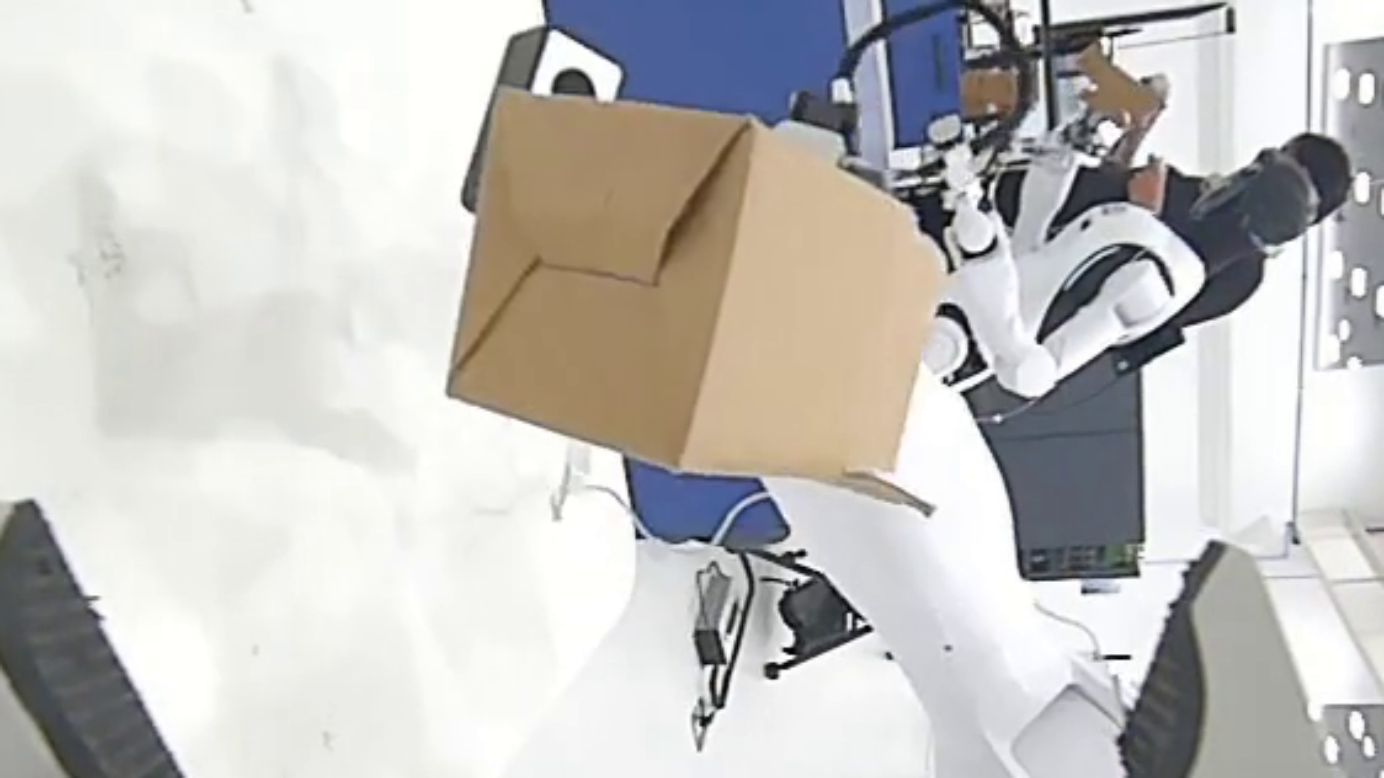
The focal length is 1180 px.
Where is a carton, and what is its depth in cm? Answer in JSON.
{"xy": [690, 281], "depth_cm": 26.8}
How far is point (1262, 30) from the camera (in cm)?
709.7
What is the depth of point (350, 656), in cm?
47.5
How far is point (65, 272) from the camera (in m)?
0.344
